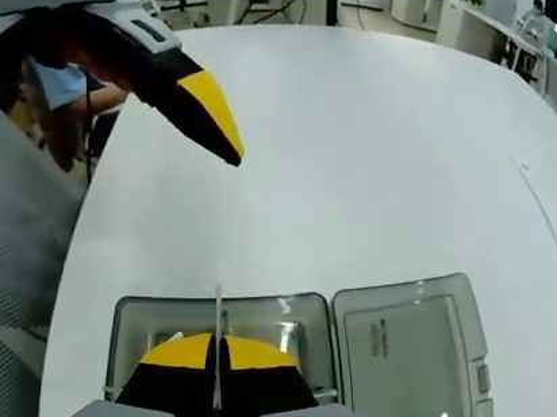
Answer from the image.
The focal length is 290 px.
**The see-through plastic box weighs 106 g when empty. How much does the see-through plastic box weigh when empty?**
The see-through plastic box weighs 106 g when empty.

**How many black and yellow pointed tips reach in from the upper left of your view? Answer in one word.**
One

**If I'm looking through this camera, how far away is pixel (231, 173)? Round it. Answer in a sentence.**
The depth at pixel (231, 173) is 26 cm.

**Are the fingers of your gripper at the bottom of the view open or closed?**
The gripper's fingers are closed together.

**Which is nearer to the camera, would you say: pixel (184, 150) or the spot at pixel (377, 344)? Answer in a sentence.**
Between pixel (184, 150) and the spot at pixel (377, 344), the one that comes first in depth is the spot at pixel (377, 344).

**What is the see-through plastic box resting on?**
A white table

